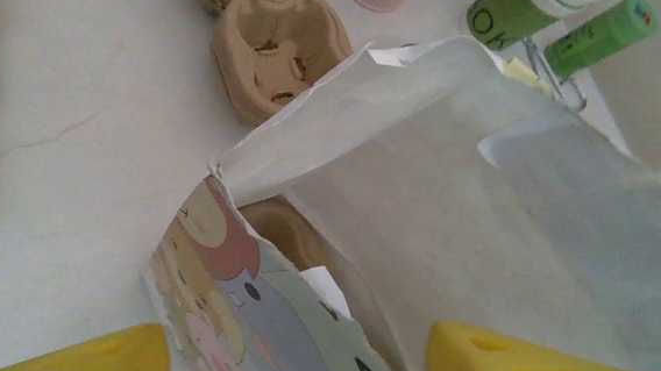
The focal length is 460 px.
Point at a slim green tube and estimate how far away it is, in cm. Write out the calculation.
Position in the image: (628, 22)
Endpoints: (592, 20), (610, 55)
Span in pixels = sqrt((610 - 592)^2 + (55 - 20)^2) = 39 px
Real span: about 4.7 cm
Depth = focal length * real span / span in pixels = 460 * 4.7 / 39 = 55.4 cm
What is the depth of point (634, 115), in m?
0.643
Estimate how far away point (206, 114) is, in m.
0.386
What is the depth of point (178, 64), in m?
0.389
